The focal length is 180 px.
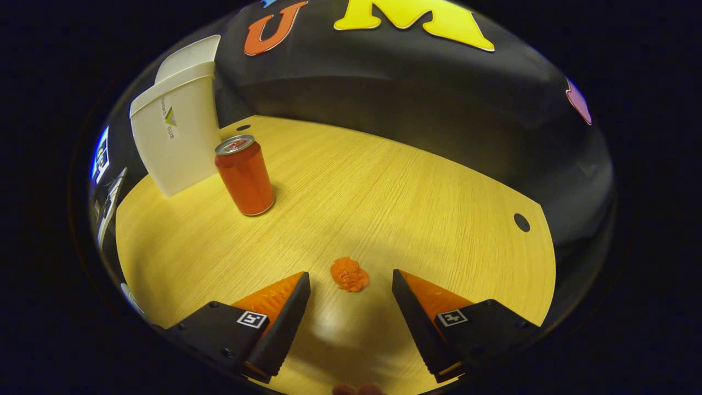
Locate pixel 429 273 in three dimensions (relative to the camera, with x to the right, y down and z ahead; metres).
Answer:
(0.090, 0.093, 0.174)

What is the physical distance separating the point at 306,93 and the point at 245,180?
0.380 m

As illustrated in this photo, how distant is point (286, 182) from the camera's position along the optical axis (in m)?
0.274

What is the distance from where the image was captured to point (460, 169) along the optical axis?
1.143 feet

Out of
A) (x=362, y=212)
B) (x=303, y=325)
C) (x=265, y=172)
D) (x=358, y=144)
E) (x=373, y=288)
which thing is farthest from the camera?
(x=358, y=144)

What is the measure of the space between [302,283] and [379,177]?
0.744 ft

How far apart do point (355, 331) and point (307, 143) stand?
1.310ft

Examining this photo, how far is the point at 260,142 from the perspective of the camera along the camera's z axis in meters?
0.383

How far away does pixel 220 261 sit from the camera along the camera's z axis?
16.4 centimetres

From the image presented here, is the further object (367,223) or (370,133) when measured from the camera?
(370,133)

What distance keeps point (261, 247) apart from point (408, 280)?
0.170 metres

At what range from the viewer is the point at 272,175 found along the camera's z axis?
287mm

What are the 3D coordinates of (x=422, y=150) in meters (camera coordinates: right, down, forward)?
(0.175, -0.150, 0.392)

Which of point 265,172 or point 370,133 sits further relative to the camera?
point 370,133

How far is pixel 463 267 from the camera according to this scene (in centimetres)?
17.6

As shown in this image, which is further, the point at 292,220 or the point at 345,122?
the point at 345,122

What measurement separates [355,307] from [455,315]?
0.362 ft

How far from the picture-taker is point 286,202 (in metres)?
0.244

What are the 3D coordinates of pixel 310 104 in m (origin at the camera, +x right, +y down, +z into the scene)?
(-0.118, -0.322, 0.419)

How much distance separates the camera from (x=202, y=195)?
0.238m

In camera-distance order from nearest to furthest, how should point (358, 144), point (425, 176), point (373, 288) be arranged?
point (373, 288), point (425, 176), point (358, 144)

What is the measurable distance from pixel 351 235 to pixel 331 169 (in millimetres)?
150

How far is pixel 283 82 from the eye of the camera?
0.363 meters
